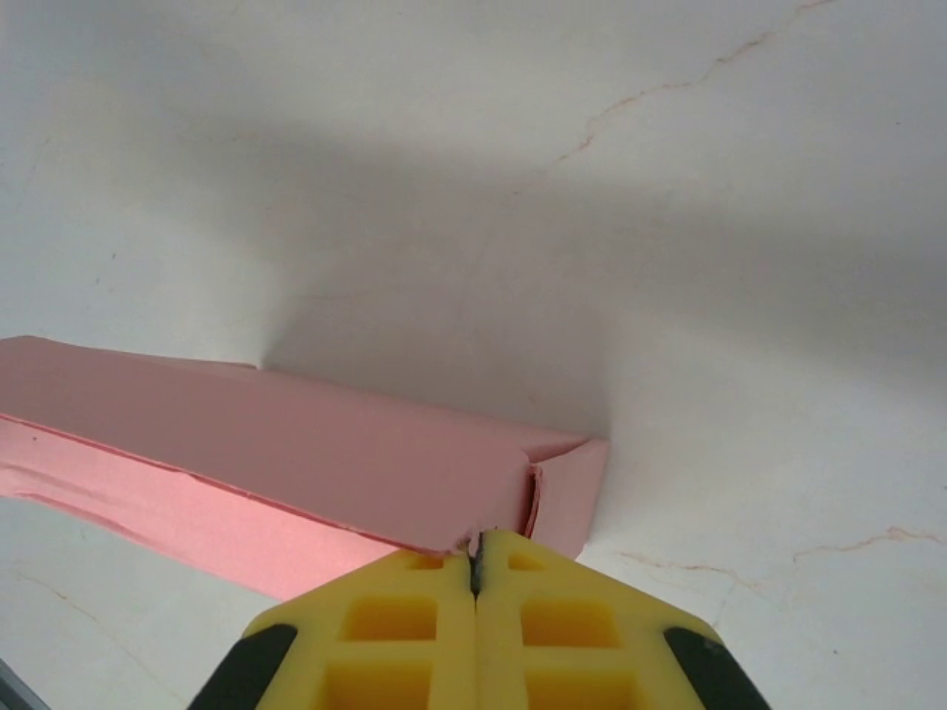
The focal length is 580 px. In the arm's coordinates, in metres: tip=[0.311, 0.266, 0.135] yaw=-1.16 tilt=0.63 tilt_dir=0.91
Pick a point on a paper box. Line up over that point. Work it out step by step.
Paper box: pixel (277, 481)
Going straight down, the gripper lands at: (528, 524)
Offset right in the picture ≈ -0.035 m
Offset up in the picture ≈ 0.012 m
Picture right, in the arm's axes = (cos(yaw), sin(yaw)) = (cos(-1.16), sin(-1.16)) = (0.399, -0.917)
Picture up, in the arm's axes = (-sin(yaw), cos(yaw)) = (0.917, 0.399)
Move = offset right × picture right + offset up × picture up = -0.035 × (0.399, -0.917) + 0.012 × (0.917, 0.399) = (-0.003, 0.037) m
Goal = tip + move = (0.311, 0.266) + (-0.003, 0.037) = (0.308, 0.303) m
Length of the move = √((-0.003)² + 0.037²) = 0.037 m
Already lined up (within 0.02 m)? 0.037 ≥ 0.02, so no
